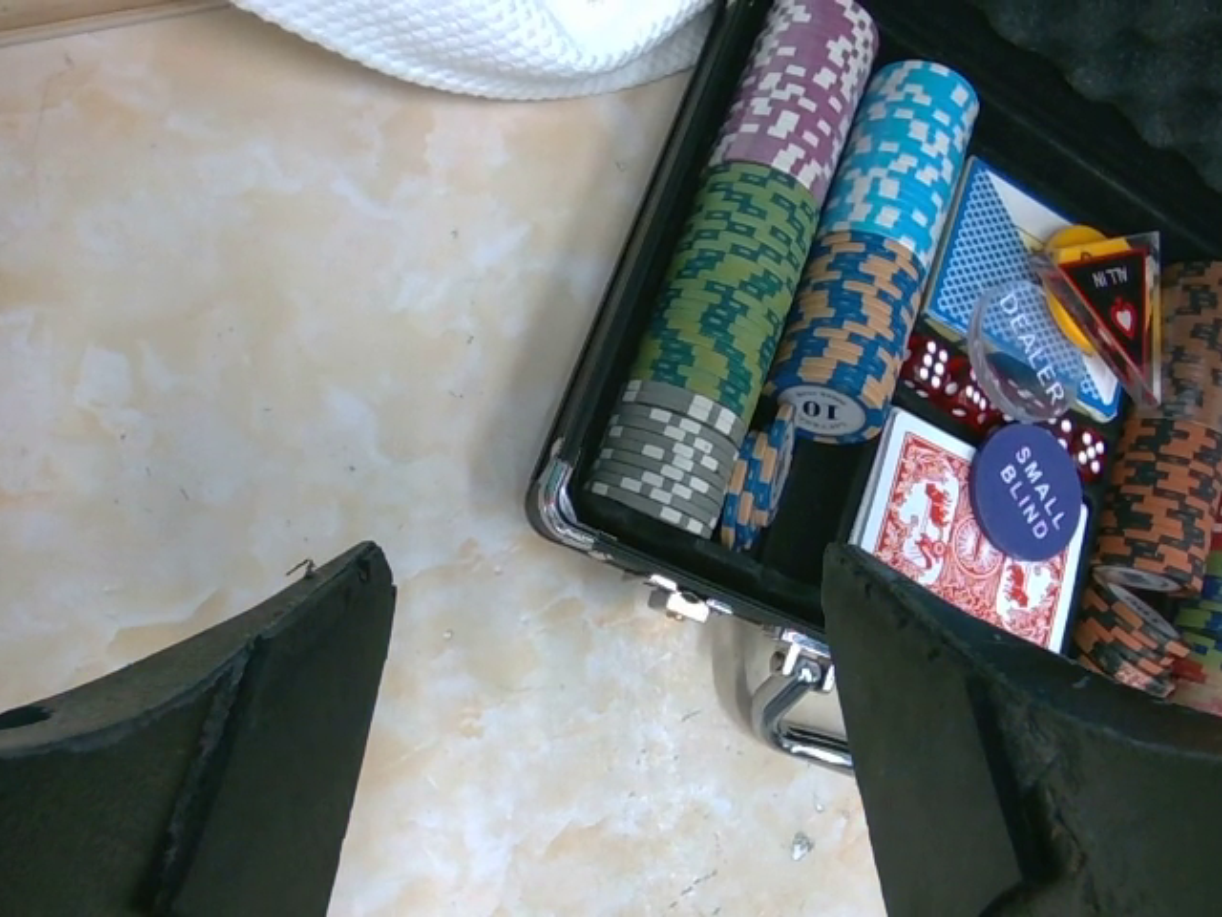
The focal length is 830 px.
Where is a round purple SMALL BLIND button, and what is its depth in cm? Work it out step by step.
Location: (1028, 482)
Edge pixels: (1026, 425), (1026, 560)
Apparent size = 560 - 425 = 135 px
True size ≈ 4.7 cm
Distance from the camera = focal length * true size / apparent size = 830 * 4.7 / 135 = 28.9 cm
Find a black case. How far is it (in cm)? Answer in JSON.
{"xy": [1201, 85], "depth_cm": 27.6}
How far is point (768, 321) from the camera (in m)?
0.241
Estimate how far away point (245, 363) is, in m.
0.236
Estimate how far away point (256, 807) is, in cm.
9.2
